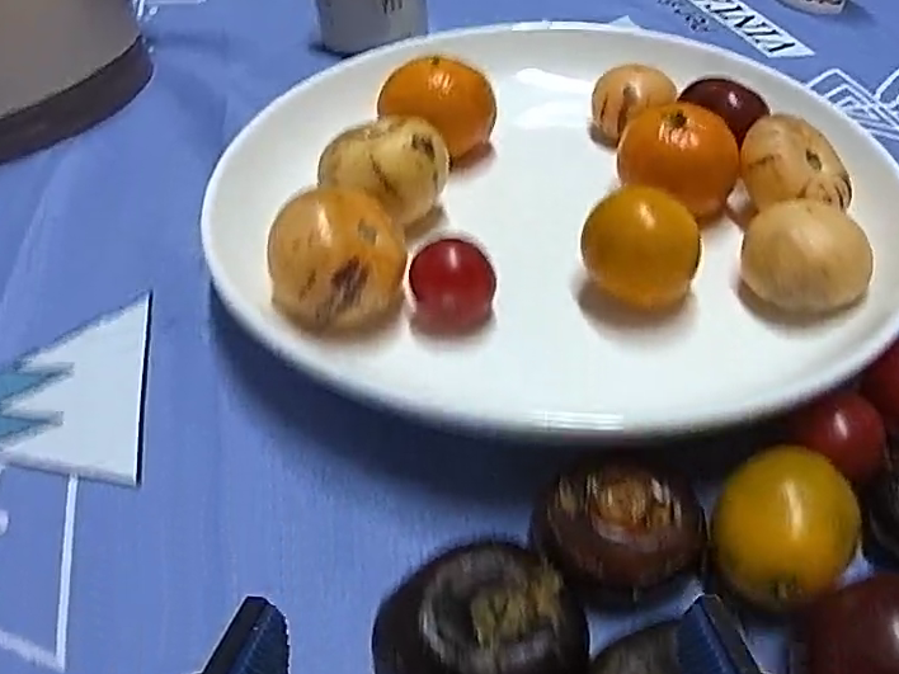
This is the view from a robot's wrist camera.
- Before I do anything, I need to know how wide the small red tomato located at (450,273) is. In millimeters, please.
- Approximately 26 mm.
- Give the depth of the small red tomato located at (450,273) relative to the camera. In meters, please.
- Approximately 0.229 m.
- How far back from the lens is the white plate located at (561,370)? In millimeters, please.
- Approximately 233 mm.
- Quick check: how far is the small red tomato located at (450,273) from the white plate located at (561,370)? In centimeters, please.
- Approximately 4.4 cm.
